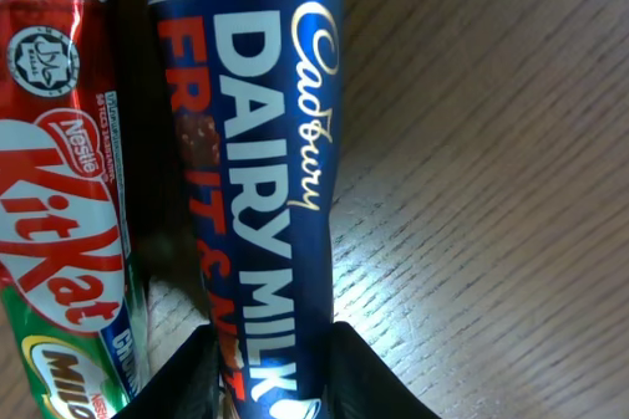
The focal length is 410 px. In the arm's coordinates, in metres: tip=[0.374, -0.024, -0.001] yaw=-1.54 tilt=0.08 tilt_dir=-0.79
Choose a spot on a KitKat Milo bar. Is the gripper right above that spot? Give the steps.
KitKat Milo bar: pixel (10, 41)
Going straight down, the gripper lands at: (267, 355)
Gap right in the image ≈ -0.038 m
Gap up in the image ≈ 0.068 m
Image right, in the arm's axes = (cos(yaw), sin(yaw)) = (cos(-1.54), sin(-1.54)) = (0.031, -1.000)
Image up, in the arm's axes = (-sin(yaw), cos(yaw)) = (1.000, 0.031)
Move = gap right × image right + gap up × image up = -0.038 × (0.031, -1.000) + 0.068 × (1.000, 0.031) = (0.067, 0.040) m
New position = tip + move = (0.374, -0.024) + (0.067, 0.040) = (0.441, 0.016) m
Length of the move = √(0.067² + 0.040²) = 0.078 m
Lined up (within 0.02 m)? 0.078 ≥ 0.02, so no
